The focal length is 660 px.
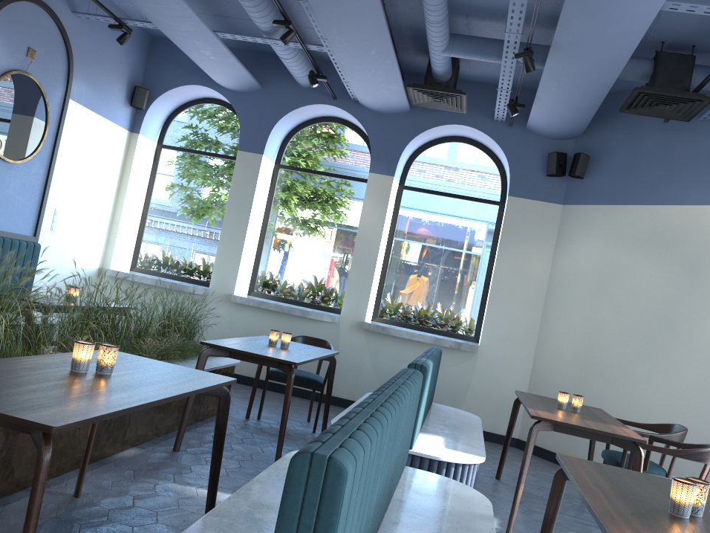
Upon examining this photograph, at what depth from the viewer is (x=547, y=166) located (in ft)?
23.6

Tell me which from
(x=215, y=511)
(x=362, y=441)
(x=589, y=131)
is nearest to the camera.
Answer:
(x=362, y=441)

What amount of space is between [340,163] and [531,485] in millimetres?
4405

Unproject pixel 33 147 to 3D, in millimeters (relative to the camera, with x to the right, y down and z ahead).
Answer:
(-3142, -1160, 6460)

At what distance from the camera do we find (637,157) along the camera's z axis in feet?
21.5

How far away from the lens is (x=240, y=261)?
7.76 m

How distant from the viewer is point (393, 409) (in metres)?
2.10

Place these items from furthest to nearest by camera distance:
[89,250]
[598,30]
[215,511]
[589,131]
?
[89,250]
[589,131]
[598,30]
[215,511]

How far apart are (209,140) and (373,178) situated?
7.68 feet

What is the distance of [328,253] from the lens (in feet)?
26.6

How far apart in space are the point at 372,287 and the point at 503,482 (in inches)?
110

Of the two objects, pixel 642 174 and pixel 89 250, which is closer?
pixel 642 174

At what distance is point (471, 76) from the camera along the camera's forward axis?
24.0 ft

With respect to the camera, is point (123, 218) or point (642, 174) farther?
point (123, 218)

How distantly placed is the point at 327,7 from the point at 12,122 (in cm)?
321

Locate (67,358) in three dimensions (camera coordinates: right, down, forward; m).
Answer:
(-1.24, 0.40, 2.86)

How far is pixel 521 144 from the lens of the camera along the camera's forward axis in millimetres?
7308

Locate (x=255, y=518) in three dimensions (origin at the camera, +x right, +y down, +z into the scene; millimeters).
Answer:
(-343, 866, 2263)

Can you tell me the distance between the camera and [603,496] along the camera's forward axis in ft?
7.49

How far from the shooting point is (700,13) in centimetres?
423

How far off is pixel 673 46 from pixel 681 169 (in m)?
1.14

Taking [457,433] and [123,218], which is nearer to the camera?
[457,433]

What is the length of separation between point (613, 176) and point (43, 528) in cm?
592
